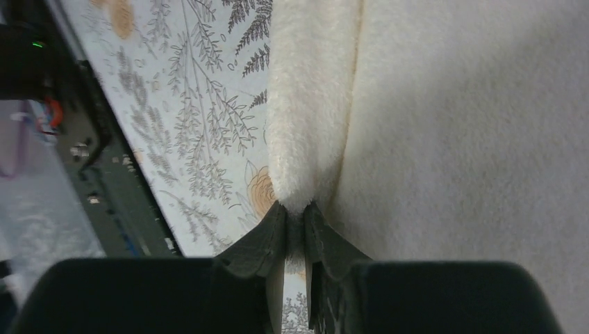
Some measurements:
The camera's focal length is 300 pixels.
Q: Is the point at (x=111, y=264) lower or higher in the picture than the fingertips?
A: Lower
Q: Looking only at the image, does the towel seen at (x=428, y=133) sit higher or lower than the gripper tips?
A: Higher
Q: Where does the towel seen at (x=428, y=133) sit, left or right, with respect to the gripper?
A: Right
